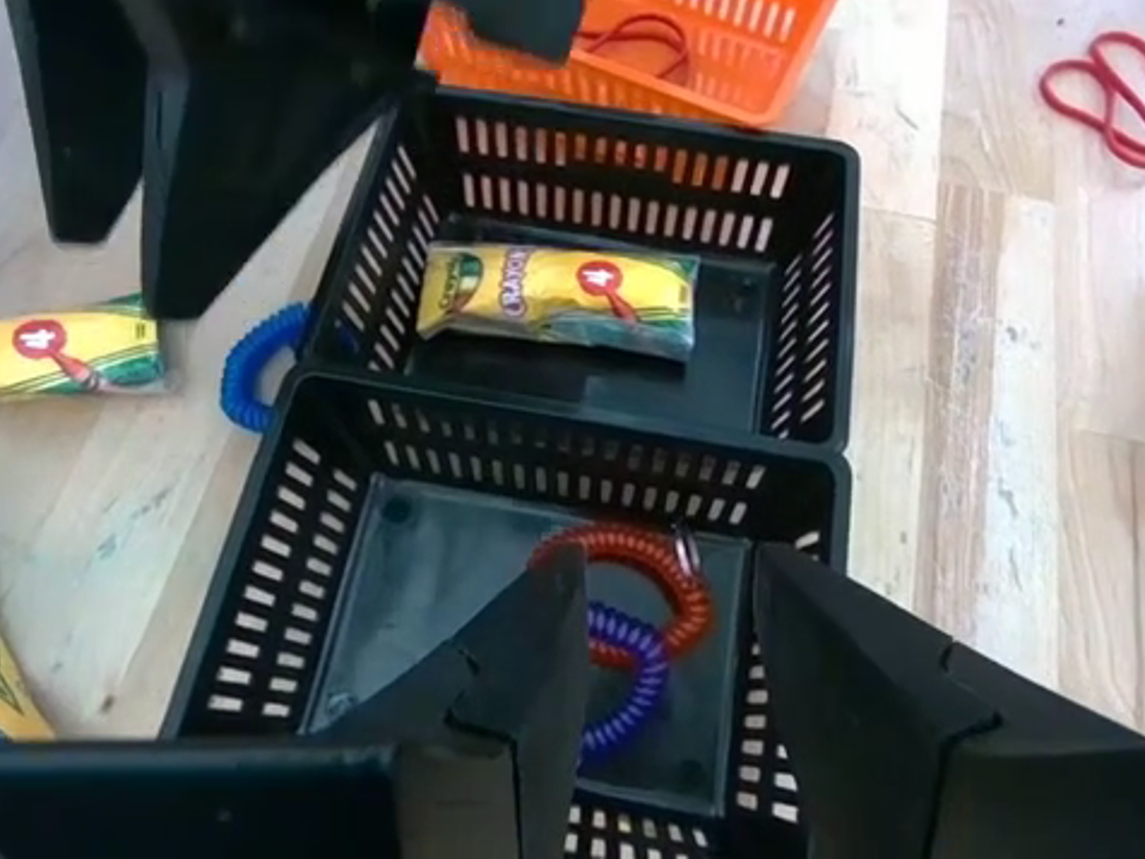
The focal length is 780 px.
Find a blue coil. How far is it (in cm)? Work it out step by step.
Location: (277, 333)
Edge pixels: (236, 423), (278, 312)
Apparent span = sqrt((278 - 236)**2 + (423 - 312)**2) = 119 px
Actual span ~ 4.3 cm
Depth = focal length * actual span / apparent span = 780 * 4.3 / 119 = 28.2 cm
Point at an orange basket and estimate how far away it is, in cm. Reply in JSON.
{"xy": [607, 80], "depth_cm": 26.4}
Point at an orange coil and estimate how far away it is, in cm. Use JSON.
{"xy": [619, 544], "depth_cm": 24.1}
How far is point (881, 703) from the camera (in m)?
0.069
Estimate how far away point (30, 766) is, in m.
0.035
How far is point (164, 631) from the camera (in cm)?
24.1
